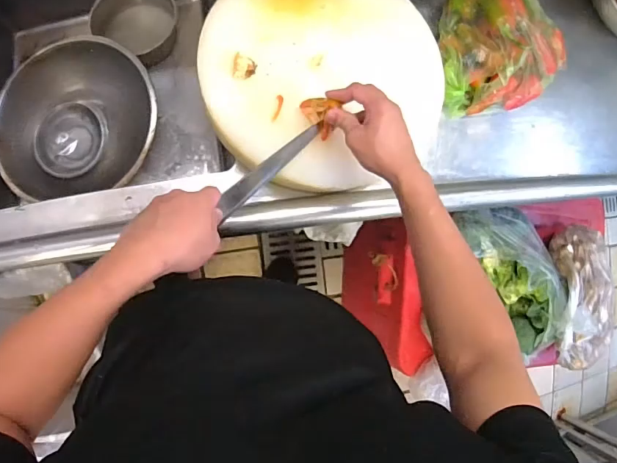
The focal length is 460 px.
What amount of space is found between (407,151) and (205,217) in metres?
0.25

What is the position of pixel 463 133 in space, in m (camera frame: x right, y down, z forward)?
(0.275, -0.175, 0.760)

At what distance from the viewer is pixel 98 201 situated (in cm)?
63.5

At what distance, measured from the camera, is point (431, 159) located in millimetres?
727

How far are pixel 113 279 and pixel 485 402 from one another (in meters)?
0.35

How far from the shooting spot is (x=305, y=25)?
617mm

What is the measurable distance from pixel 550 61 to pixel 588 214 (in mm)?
589

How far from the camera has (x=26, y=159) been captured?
0.85m

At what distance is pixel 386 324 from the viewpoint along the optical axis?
106.7 cm

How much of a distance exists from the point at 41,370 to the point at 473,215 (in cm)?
86.4

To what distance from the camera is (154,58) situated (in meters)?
0.94

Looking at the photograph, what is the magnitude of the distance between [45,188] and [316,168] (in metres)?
0.66

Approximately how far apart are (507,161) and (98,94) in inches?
34.19

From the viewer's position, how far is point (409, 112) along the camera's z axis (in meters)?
0.65

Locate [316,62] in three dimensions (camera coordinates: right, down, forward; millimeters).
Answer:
(15, -242, 621)

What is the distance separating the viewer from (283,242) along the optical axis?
1534mm

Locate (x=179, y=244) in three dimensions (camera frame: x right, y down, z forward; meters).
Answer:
(-0.118, 0.012, 0.405)

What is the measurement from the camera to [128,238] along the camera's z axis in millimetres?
397
